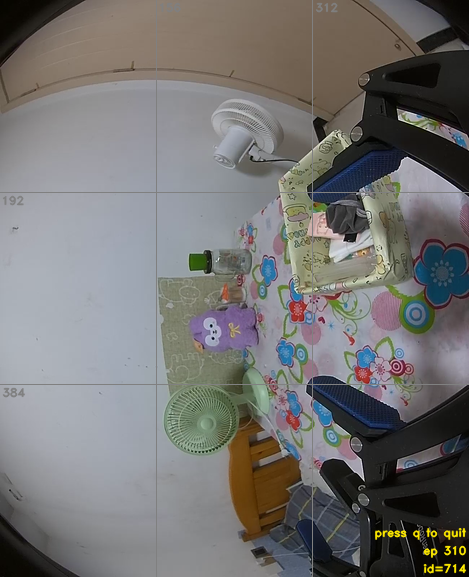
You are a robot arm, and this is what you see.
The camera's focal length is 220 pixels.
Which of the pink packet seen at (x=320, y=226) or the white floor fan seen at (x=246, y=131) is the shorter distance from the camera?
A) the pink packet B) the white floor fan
A
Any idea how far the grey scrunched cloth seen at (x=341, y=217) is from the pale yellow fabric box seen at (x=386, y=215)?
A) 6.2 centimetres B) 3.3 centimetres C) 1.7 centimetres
A
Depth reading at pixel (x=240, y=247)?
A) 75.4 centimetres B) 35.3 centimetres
A
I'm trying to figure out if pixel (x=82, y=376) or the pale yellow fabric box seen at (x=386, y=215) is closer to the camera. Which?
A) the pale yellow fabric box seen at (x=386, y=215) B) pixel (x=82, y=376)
A
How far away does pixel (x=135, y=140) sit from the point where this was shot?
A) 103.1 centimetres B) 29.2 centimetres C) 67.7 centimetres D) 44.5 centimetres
C
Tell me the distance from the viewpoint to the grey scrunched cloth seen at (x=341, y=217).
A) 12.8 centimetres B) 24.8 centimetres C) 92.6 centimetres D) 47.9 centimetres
B
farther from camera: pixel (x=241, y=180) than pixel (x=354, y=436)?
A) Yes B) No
A
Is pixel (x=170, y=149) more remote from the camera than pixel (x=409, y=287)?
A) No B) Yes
B
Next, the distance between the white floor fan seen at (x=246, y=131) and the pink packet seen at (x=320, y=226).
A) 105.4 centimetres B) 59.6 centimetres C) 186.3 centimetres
B
